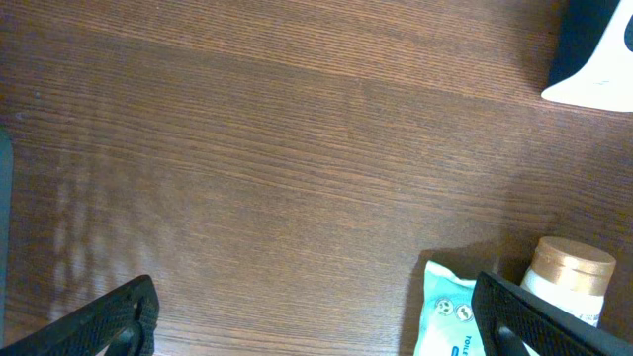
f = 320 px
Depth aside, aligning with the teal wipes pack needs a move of 10.9cm right and 16.1cm down.
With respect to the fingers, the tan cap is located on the right.
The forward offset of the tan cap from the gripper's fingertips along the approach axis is 11.5cm.
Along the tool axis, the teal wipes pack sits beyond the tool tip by 10.7cm.
